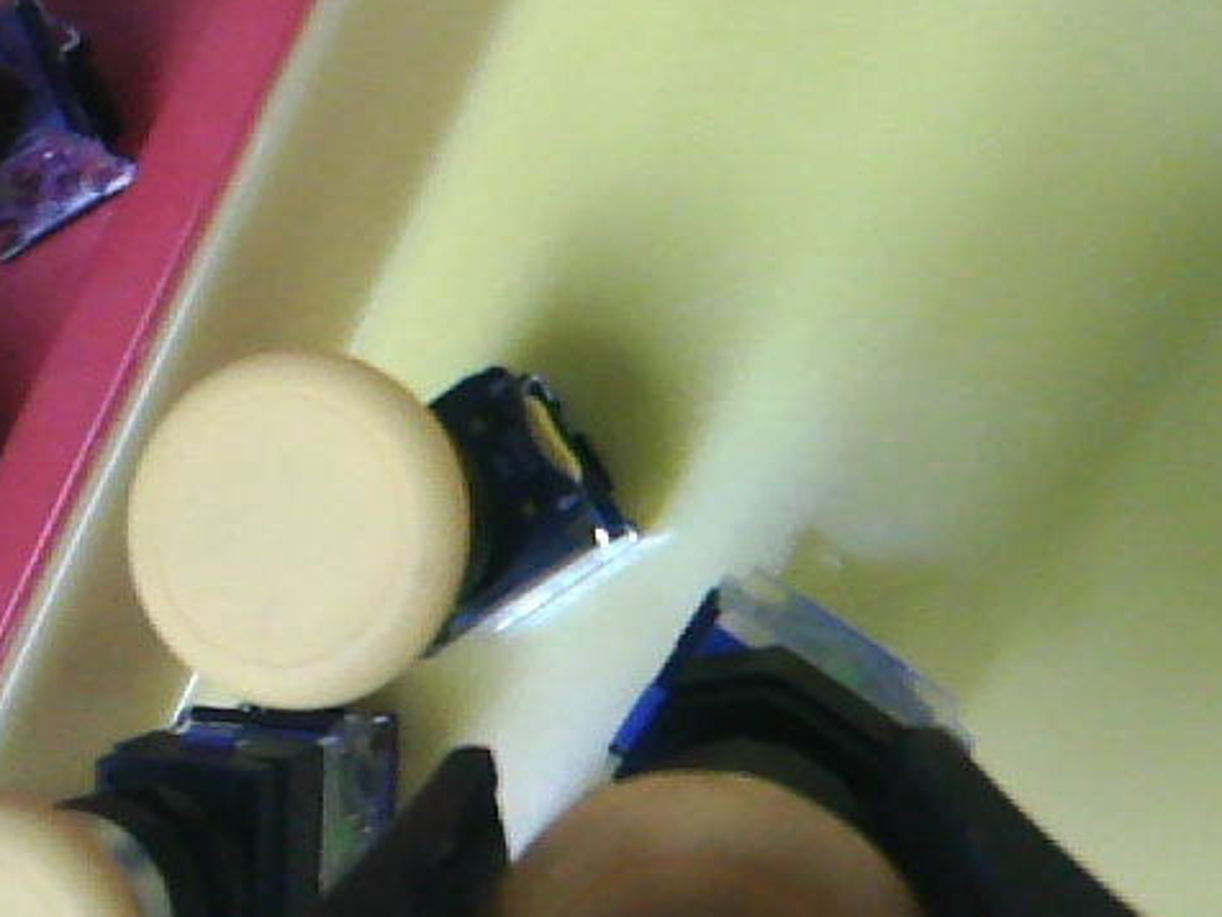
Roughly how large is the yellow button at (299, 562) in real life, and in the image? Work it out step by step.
Actual size ≈ 3.7 cm
Opposite edges: (299, 353), (299, 707)
Apparent size = 707 − 353 = 354 px
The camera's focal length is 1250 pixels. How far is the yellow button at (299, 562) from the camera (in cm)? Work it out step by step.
Depth = focal length × actual size / apparent size = 1250 × 3.7 / 354 = 13.1 cm
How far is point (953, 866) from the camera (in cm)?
9.2
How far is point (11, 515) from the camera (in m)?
0.194
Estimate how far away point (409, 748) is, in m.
0.206
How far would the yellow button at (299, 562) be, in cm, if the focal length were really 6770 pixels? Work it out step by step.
Depth = focal length × actual size / apparent size = 6770 × 3.7 / 354 = 70.8 cm
